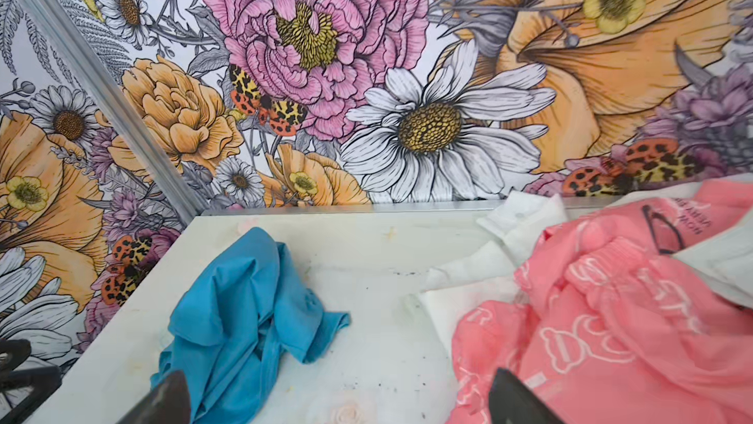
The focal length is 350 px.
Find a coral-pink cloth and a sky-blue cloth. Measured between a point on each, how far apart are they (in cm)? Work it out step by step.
Coral-pink cloth: pixel (696, 388), depth ≈ 21.1 cm
Sky-blue cloth: pixel (246, 315), depth ≈ 45.7 cm
Difference in the image plane ≈ 34.2 cm
Depth difference = 45.7 - 21.1 = 24.6 cm
Distance = √(difference in the image plane² + depth difference²) = √(34.2² + 24.6²) = 42.1 cm
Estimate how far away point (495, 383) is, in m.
0.09
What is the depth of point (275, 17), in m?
0.52
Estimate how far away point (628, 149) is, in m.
0.46
